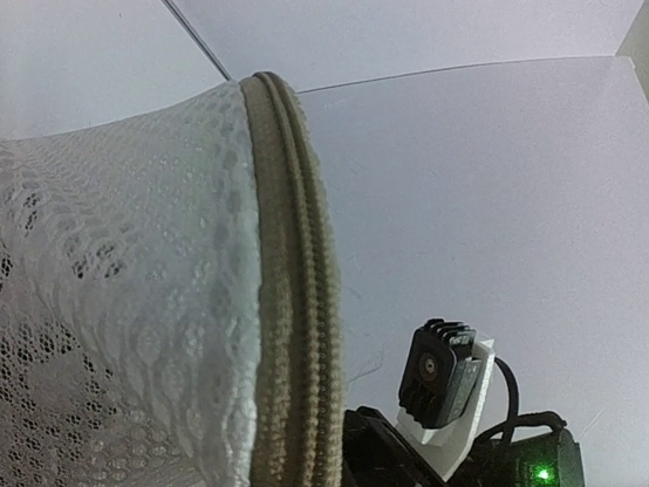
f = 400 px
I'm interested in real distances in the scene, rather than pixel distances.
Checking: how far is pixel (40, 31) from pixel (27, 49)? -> About 0.029 m.
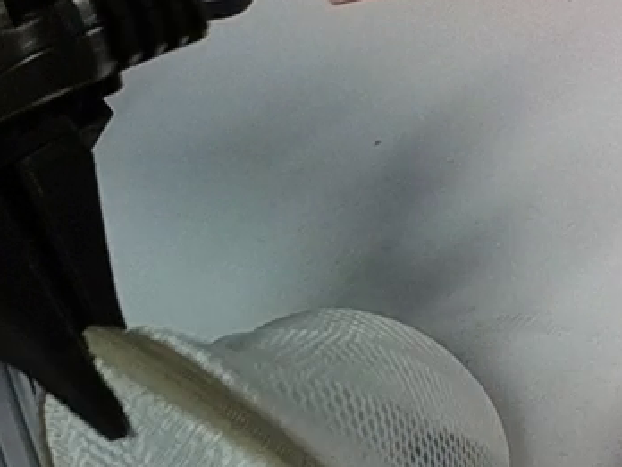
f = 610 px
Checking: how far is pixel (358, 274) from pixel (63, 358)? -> About 0.280 m.
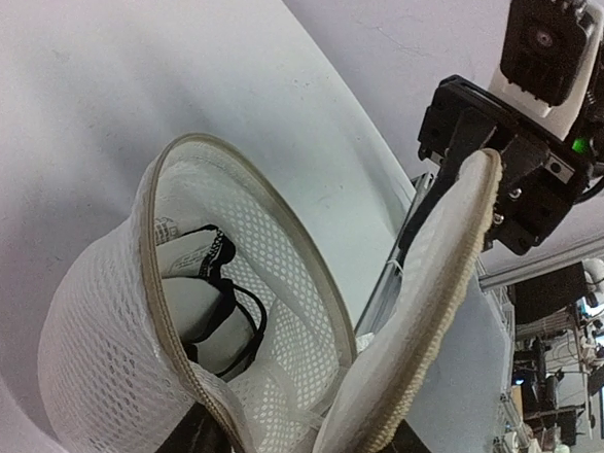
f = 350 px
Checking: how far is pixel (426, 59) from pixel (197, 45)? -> About 0.421 m.
